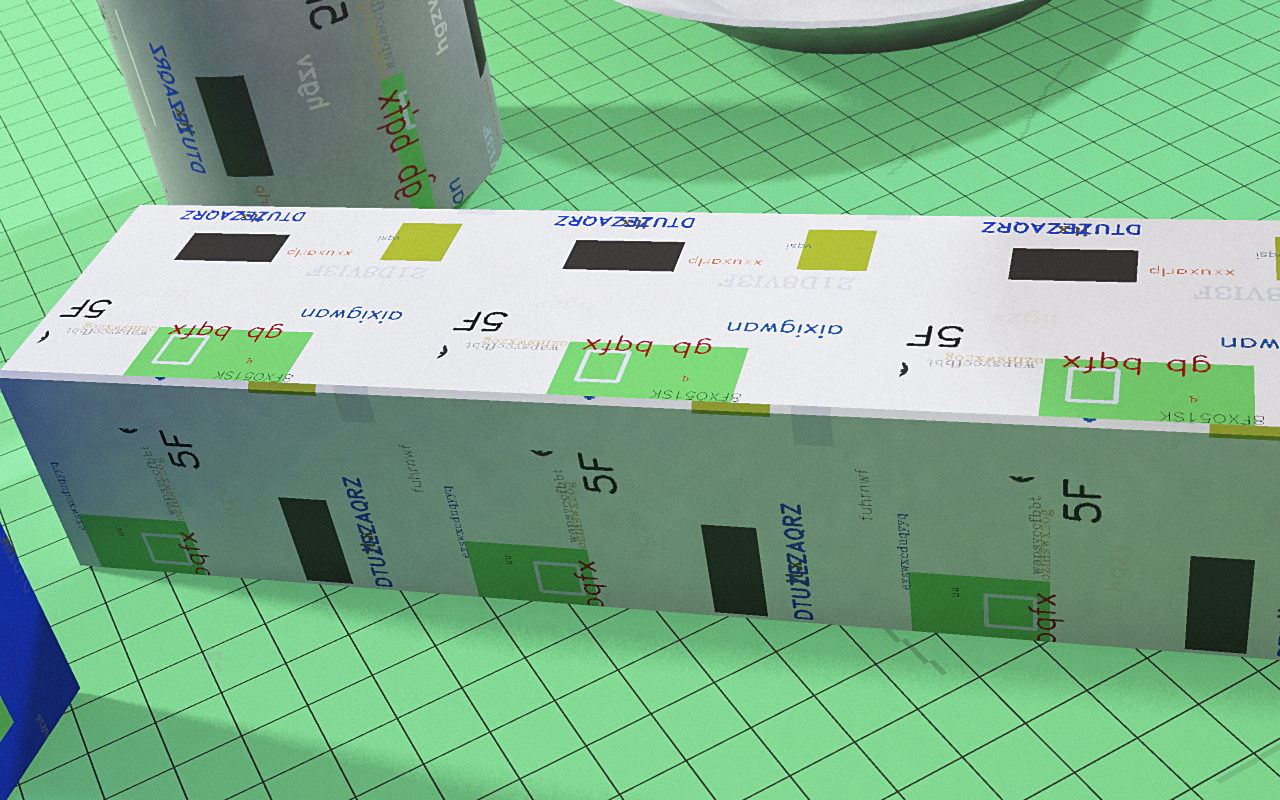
What's the distance from my viewpoint to the point at (863, 407) in cm? 22.0 centimetres from the camera.
Say whether the point at (883, 229) is located less than 20 centimetres from the camera that shot this. Answer yes or no. No.
depth from camera for the point at (125, 329)
Give it in cm. 25.9 centimetres.
Length of the straight line joining the point at (883, 229) and the point at (294, 194) in cm? It comes to 12.1 centimetres.
Range to the point at (189, 622) in cm? The point at (189, 622) sits about 26.4 centimetres away.
How far does the point at (510, 58) lie from the point of view of this shot in cm? Its depth is about 39.7 centimetres.
